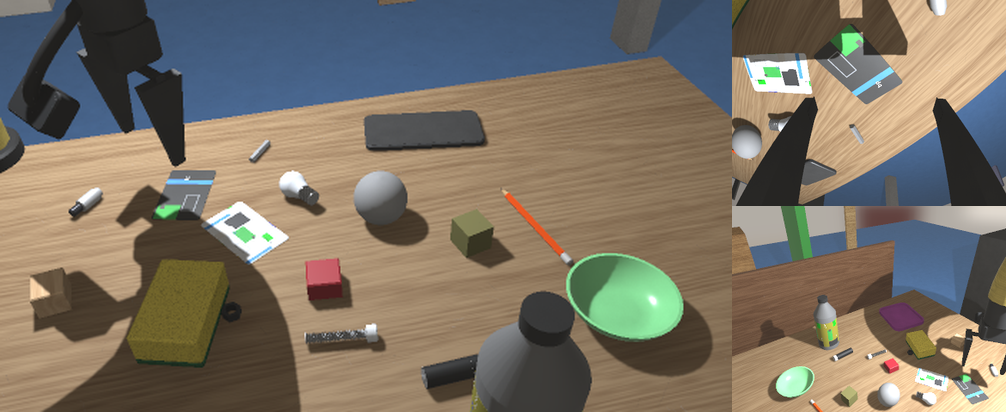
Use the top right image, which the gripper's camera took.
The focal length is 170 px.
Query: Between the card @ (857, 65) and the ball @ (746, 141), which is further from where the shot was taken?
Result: The ball.
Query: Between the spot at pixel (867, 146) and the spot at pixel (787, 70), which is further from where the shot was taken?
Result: The spot at pixel (867, 146).
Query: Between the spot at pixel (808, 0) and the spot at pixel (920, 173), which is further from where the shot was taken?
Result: The spot at pixel (920, 173).
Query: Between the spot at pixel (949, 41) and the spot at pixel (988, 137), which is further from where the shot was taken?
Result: The spot at pixel (988, 137).
